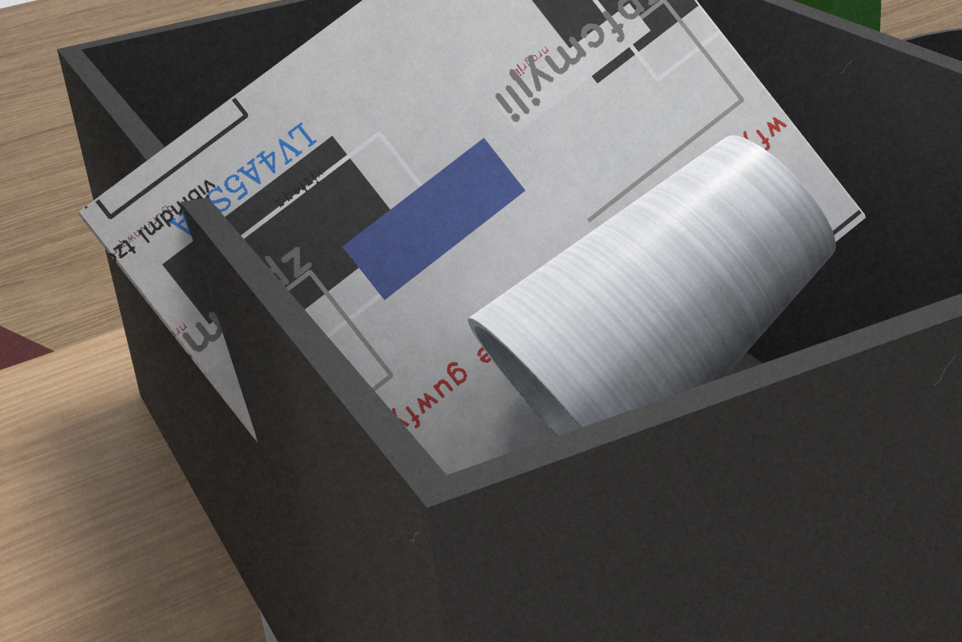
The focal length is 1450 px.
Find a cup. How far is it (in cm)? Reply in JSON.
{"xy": [660, 290], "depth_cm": 39.6}
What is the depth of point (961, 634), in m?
0.396
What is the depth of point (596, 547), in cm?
32.1
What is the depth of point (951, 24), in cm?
381.9
